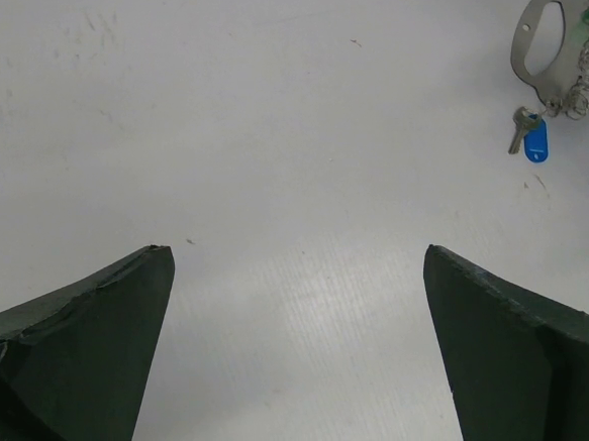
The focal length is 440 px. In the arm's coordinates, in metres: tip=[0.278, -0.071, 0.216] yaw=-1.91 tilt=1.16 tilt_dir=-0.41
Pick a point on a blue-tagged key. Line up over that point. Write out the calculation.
Blue-tagged key: at (535, 148)
Going straight down, the gripper lands at: (252, 294)
Error right in the picture ≈ 0.258 m
Error up in the picture ≈ 0.138 m
Picture right, in the arm's axes = (cos(yaw), sin(yaw)) = (cos(-1.91), sin(-1.91)) = (-0.333, -0.943)
Picture up, in the arm's axes = (-sin(yaw), cos(yaw)) = (0.943, -0.333)
Move = error right * picture right + error up * picture up = 0.258 * (-0.333, -0.943) + 0.138 * (0.943, -0.333) = (0.044, -0.289) m
Goal = tip + move = (0.278, -0.071) + (0.044, -0.289) = (0.322, -0.360) m
Length of the move = sqrt(0.044^2 + (-0.289)^2) = 0.292 m
Lined up already (within 0.02 m)? 0.292 >= 0.02, so no
